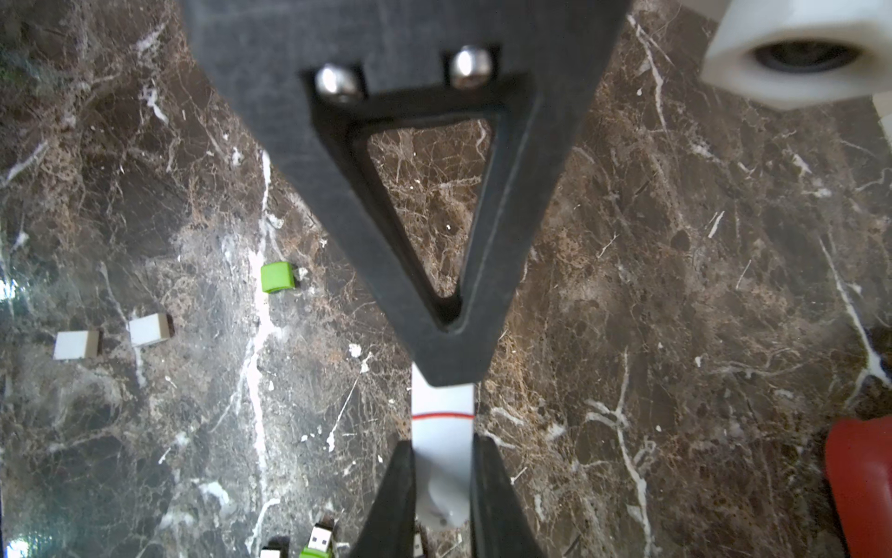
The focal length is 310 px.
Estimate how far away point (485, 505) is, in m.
0.069
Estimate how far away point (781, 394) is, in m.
0.237
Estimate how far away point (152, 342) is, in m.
0.203
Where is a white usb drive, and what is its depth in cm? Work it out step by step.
Pixel: (442, 476)
Opposite edges: (412, 447), (472, 447)
Size in the image = 472 - 412 = 60 px
Physical size: about 1.7 cm
Depth = focal length * physical size / size in the image = 310 * 1.7 / 60 = 8.8 cm
